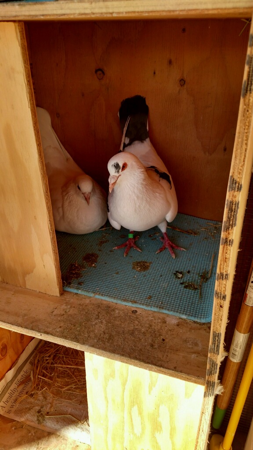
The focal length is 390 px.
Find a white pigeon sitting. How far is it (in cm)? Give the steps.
Position in the image: (140, 180)
Endpoints: (130, 98), (156, 252)
Span in the image = sqrt((156 - 130)^2 + (252 - 98)^2) = 156 px
Real span ≈ 26.8 cm
Depth = focal length * real span / span in the image = 390 * 26.8 / 156 = 67.0 cm
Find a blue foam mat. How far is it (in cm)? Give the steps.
Position in the image: (160, 270)
Endpoints: (60, 262), (215, 270)
Span in the image = sqrt((215 - 60)^2 + (270 - 262)^2) = 155 px
Real span ≈ 25.5 cm
Depth = focal length * real span / span in the image = 390 * 25.5 / 155 = 64.2 cm
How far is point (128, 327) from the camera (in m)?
0.54
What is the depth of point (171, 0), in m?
0.39
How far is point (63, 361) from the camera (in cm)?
87.2
